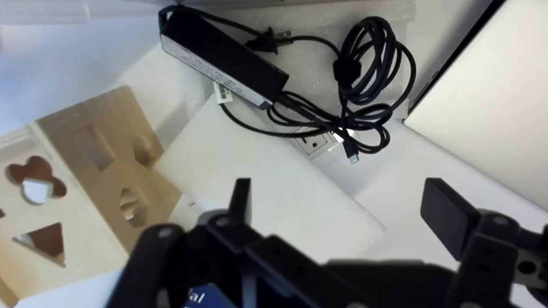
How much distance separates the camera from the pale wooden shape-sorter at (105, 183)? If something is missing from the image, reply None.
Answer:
257 mm
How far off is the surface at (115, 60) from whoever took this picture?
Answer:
330 mm
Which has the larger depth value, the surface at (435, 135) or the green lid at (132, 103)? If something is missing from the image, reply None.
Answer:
None
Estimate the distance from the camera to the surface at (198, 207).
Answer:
400 mm
